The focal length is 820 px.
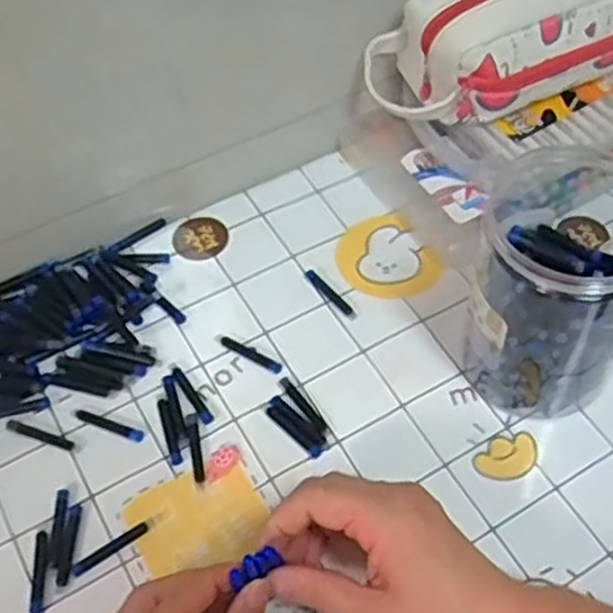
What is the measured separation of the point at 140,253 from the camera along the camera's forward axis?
620 millimetres

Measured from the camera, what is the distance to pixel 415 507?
41.4cm

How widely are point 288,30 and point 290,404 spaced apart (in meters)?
0.272

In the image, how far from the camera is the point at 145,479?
1.701 ft

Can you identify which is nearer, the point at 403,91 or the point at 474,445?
the point at 474,445

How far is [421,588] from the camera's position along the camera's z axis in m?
0.397

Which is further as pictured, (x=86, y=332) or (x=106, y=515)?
(x=86, y=332)

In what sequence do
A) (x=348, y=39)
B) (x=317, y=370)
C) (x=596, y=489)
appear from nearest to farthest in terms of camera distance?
(x=596, y=489)
(x=317, y=370)
(x=348, y=39)

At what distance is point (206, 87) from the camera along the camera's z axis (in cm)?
61.8

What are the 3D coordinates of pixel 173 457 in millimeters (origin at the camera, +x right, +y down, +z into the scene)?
(-83, 95, 526)

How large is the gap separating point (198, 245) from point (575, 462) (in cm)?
31.4

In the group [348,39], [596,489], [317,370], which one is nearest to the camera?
[596,489]

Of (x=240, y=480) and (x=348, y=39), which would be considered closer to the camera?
(x=240, y=480)

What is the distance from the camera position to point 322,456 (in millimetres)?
516

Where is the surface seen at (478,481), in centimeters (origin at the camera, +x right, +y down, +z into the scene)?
(10.8, 11.0, 50.6)

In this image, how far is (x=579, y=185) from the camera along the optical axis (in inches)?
24.48

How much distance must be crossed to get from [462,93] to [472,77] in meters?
0.016

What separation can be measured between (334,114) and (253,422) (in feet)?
0.860

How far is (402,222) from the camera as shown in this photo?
62.6 cm

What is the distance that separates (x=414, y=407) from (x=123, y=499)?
0.625 feet

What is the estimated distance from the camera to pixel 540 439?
519 millimetres

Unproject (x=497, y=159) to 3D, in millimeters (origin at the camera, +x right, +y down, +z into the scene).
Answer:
(143, -110, 602)

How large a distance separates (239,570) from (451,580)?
0.350ft
